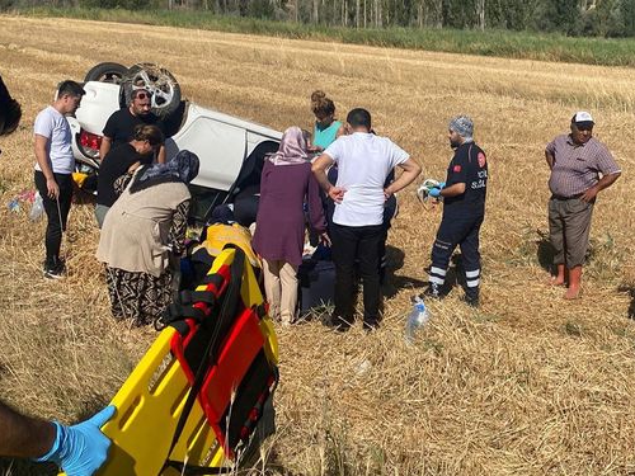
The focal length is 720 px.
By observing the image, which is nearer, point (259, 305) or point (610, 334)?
point (259, 305)

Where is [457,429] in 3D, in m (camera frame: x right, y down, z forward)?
(0.80, 1.09, 4.07)

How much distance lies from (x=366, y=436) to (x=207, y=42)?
2943cm

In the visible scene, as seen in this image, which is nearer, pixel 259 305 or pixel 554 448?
pixel 259 305

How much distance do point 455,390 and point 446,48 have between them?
114 ft

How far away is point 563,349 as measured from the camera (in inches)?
190

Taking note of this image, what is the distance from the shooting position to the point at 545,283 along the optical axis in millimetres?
6953

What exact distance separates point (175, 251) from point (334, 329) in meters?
1.36

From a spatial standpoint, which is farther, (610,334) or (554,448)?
(610,334)

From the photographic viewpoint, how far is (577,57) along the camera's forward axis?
32783 mm

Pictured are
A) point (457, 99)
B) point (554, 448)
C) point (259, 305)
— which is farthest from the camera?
point (457, 99)

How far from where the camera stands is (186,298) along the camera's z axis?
102 inches

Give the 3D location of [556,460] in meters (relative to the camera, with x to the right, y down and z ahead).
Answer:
(1.27, 1.18, 3.76)

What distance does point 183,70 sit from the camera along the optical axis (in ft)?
72.0

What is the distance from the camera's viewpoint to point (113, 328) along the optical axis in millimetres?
5247

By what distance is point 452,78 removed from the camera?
22659 millimetres

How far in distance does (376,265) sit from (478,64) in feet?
83.8

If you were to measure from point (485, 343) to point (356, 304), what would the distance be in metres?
1.62

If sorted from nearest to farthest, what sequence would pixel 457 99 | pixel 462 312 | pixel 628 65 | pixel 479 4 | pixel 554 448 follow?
pixel 554 448
pixel 462 312
pixel 457 99
pixel 628 65
pixel 479 4

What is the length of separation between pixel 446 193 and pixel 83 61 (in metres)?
18.1

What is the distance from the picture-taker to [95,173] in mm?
8108

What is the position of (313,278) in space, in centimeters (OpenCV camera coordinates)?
(-4, 34, 607)

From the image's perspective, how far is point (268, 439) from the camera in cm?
357
